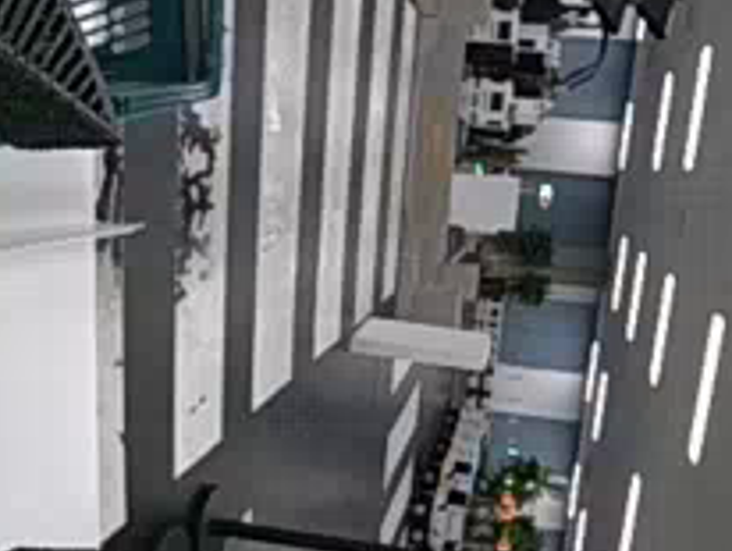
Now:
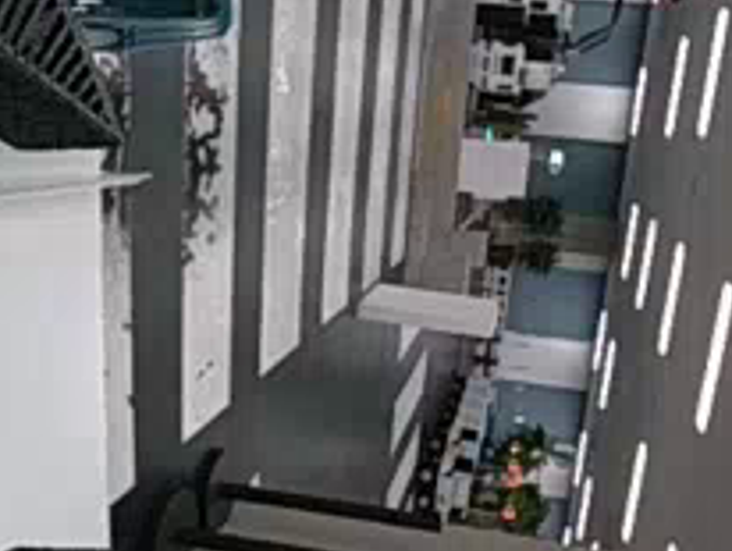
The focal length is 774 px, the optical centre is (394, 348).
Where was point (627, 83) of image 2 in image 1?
[614, 118]
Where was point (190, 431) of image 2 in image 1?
[182, 467]
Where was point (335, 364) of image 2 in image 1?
[328, 398]
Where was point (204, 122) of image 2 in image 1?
[197, 161]
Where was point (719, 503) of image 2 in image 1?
[714, 534]
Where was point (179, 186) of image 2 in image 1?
[172, 225]
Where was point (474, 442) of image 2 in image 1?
[467, 475]
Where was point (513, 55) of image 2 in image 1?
[502, 91]
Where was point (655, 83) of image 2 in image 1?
[642, 118]
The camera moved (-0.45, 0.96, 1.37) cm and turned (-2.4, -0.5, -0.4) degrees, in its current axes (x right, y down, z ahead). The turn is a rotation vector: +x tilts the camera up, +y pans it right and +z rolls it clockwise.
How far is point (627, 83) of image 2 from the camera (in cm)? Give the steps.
Same point in image 1: (614, 118)
Lens distortion: small
Without the rotation = (614, 118) rotated by (2.4, 0.5, 0.4) degrees = (626, 83)
Shift in x = 626 - 627 = -1 px, too small to triangulate
Estimated depth ≈ 1125.4 cm
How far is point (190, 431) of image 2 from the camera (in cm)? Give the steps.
Same point in image 1: (182, 467)
Lens distortion: small
Without the rotation = (182, 467) rotated by (2.4, 0.5, 0.4) degrees = (190, 432)
Shift in y = 432 - 431 = 1 px, too small to triangulate
Estimated depth ≈ 269.1 cm
